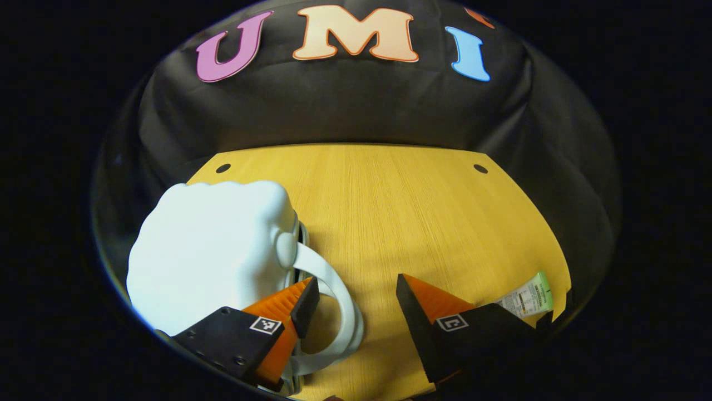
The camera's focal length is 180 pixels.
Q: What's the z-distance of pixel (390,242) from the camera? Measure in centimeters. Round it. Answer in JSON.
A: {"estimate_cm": 30}
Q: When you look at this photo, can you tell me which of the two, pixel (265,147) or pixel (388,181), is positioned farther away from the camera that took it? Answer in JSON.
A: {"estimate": "pixel (265,147)"}
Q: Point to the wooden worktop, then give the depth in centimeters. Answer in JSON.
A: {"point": [384, 212], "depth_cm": 35}
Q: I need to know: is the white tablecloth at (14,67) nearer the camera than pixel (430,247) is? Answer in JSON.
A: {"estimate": null}
